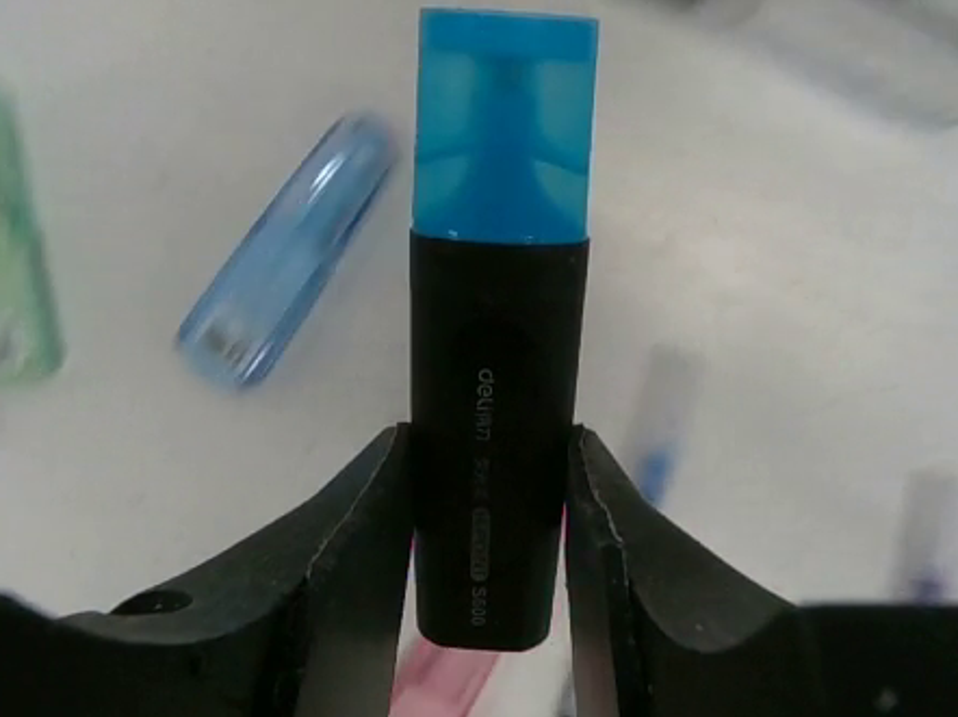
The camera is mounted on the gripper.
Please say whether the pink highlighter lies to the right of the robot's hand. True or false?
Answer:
false
